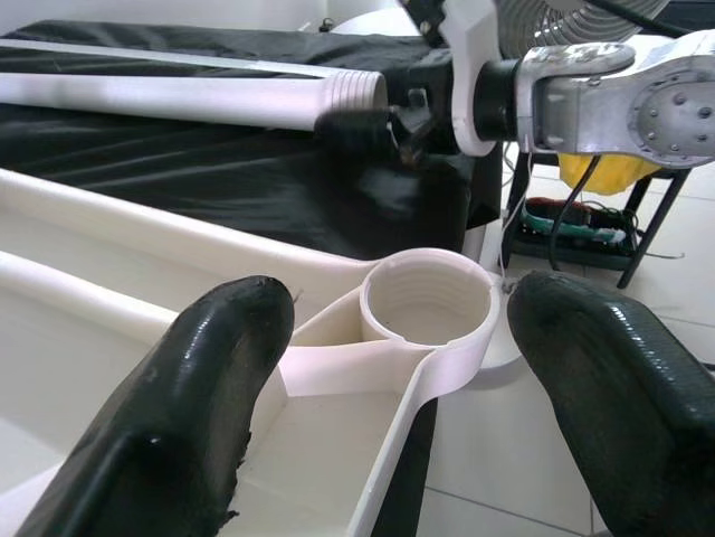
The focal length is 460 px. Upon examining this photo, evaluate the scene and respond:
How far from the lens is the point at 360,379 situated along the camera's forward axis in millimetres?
182

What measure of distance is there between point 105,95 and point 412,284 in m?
0.348

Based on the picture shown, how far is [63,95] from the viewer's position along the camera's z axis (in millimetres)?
403

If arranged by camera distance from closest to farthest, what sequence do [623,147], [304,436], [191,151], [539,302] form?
[539,302], [304,436], [623,147], [191,151]

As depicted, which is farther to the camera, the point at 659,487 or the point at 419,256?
the point at 419,256

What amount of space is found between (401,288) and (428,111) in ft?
0.452

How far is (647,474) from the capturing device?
6.1 centimetres

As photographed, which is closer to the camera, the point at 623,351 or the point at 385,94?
the point at 623,351

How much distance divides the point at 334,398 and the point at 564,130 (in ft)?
0.660

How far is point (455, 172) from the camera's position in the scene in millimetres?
330

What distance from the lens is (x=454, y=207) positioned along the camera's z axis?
0.990 ft

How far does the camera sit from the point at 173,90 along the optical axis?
0.380 meters

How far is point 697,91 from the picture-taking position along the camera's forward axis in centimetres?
22.3

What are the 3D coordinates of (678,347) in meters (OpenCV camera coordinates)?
(0.045, 0.011, 0.065)

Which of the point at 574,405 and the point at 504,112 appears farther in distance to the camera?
the point at 504,112

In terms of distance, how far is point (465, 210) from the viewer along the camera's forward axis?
305 millimetres

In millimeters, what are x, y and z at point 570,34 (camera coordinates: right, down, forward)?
(172, -193, 371)

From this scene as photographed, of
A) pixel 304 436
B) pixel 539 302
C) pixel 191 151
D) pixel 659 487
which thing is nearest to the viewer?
pixel 659 487

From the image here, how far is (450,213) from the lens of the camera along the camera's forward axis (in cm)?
29.8

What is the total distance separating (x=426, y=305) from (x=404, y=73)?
16.9 cm

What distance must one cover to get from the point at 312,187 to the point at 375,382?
0.180m

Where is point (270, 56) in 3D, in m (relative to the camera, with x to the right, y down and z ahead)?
(-0.108, -0.252, 0.536)
